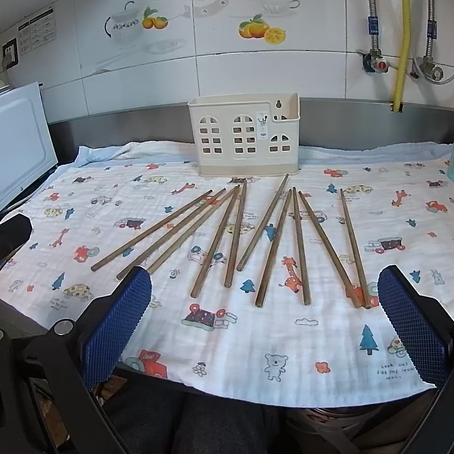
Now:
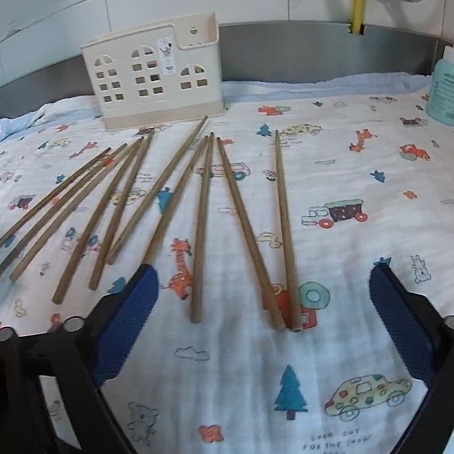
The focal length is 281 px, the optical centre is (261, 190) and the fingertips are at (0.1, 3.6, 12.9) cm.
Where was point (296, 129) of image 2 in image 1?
[354, 189]
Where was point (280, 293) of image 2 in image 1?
[356, 288]
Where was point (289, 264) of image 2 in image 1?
[360, 272]
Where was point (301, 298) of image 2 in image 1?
[368, 290]
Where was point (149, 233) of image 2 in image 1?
[264, 253]
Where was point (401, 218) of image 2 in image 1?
[426, 248]
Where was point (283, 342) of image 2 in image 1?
[361, 314]
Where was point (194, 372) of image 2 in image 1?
[309, 332]
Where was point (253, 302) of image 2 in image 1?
[341, 293]
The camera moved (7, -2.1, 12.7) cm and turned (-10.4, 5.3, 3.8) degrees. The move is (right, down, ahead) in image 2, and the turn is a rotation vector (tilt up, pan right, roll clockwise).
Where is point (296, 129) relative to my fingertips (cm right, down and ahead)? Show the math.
Match in image 1: (354, 189)
Lens distortion: too large to triangulate
Depth: about 34.0 cm
Right of the camera = (x - centre x) * depth / focal length = (296 - 261) * 34.0 / 281 = 4.2 cm
Down from the camera = (y - centre y) * depth / focal length = (129 - 190) * 34.0 / 281 = -7.4 cm
Offset = (right, down, depth) - fingertips = (4.2, -7.4, 34.0) - (0.1, 3.6, 12.9) = (4.1, -11.0, 21.1) cm
Is that point where the fingertips would close? no
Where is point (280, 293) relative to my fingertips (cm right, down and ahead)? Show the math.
Match in image 1: (356, 288)
Lens distortion: too large to triangulate
Depth: about 17.9 cm
Right of the camera: about 1.2 cm
Down from the camera: about 7.0 cm
Offset = (right, down, depth) - fingertips = (1.2, 7.0, 17.9) - (0.1, 3.6, 12.9) = (1.1, 3.4, 5.0) cm
Is that point where the fingertips would close? no
